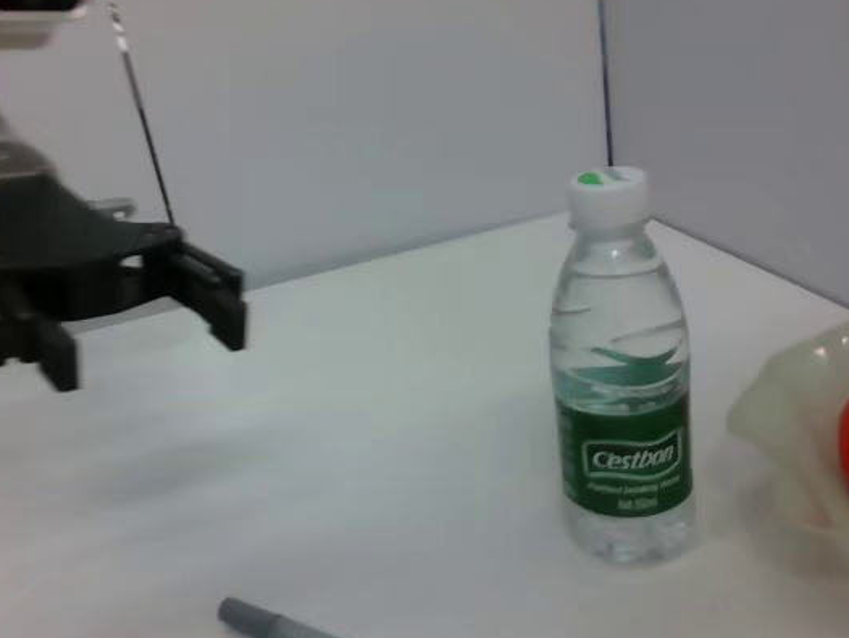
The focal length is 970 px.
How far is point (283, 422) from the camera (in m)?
0.632
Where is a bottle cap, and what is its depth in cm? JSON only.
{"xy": [609, 194], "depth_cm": 39.0}
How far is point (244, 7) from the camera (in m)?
0.773
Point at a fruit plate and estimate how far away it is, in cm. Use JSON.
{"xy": [785, 415], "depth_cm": 47.0}
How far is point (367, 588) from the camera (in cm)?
46.8
